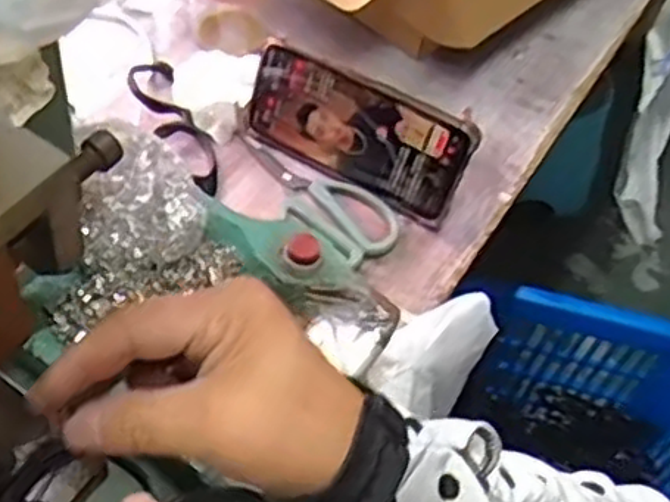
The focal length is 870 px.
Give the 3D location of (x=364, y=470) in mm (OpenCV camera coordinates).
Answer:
(9, 71, 283)

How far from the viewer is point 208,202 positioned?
1.745ft

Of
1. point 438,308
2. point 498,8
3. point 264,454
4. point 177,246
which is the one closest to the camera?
point 264,454

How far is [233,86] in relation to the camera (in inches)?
26.67

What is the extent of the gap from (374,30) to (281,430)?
1.820 feet

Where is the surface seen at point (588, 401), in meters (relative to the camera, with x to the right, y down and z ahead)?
(0.314, 0.190, 1.138)

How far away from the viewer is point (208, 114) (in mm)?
655

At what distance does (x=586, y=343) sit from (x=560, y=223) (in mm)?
627

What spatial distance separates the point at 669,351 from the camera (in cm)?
102.8

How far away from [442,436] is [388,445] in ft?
0.08

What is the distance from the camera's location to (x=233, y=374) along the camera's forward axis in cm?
27.5

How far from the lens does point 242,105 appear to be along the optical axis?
26.18 inches

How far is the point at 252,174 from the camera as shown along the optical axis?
0.65 meters

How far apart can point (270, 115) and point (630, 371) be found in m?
0.62

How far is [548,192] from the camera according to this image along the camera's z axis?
163.9cm

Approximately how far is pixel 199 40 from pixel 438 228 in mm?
261

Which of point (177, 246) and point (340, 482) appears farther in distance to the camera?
point (177, 246)

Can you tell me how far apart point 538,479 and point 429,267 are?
0.958 ft

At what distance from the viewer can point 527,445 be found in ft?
3.43

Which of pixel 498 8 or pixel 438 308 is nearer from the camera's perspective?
pixel 438 308

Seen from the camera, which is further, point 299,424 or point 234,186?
point 234,186

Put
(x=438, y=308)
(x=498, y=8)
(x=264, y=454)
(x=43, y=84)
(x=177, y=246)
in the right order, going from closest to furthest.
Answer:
(x=43, y=84) → (x=264, y=454) → (x=177, y=246) → (x=438, y=308) → (x=498, y=8)

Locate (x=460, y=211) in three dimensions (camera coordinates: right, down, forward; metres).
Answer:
(0.089, -0.028, 0.653)
